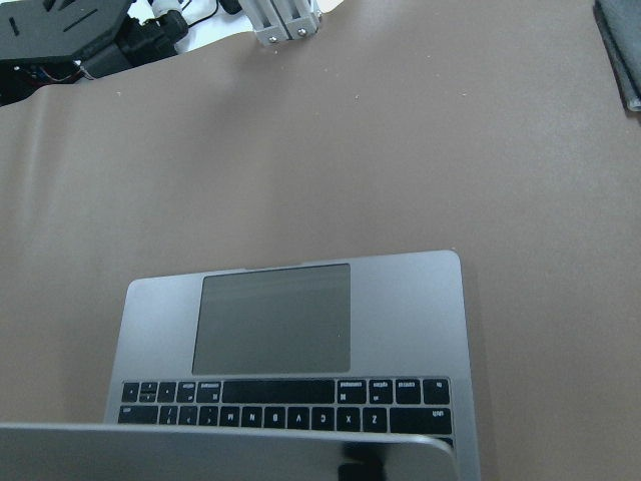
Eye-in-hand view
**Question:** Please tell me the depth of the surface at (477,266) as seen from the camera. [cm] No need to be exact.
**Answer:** 35 cm

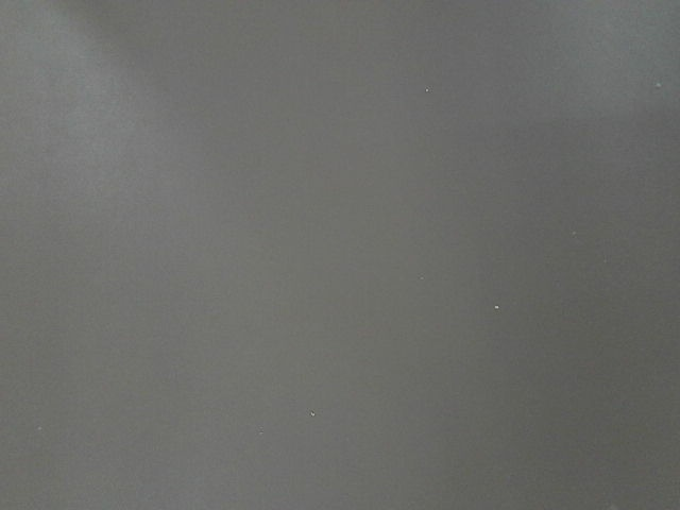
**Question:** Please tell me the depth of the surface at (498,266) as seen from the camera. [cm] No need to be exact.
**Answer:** 43 cm

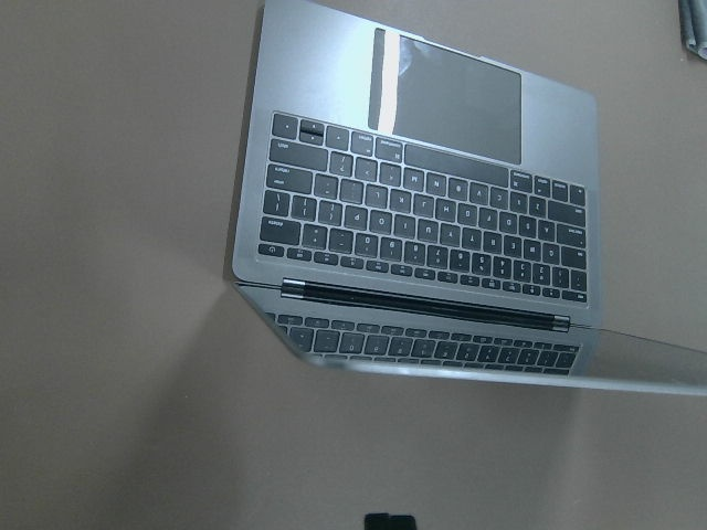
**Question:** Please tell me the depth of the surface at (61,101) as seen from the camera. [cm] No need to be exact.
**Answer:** 32 cm

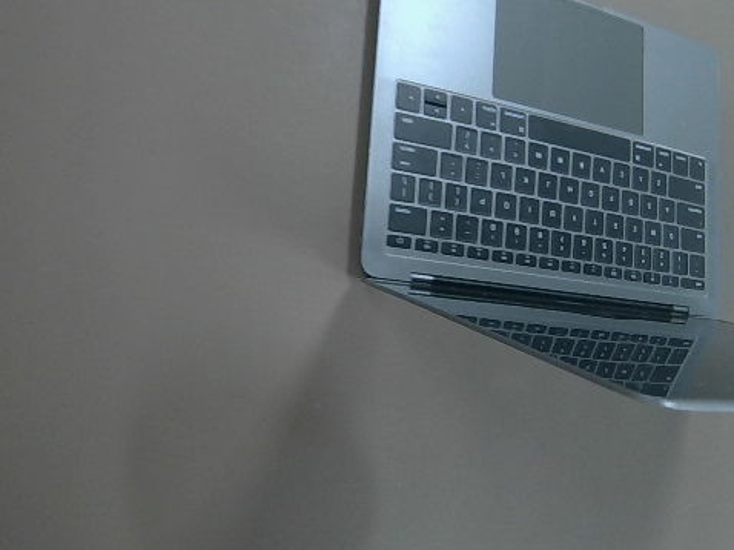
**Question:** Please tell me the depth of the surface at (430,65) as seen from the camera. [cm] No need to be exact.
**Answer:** 44 cm

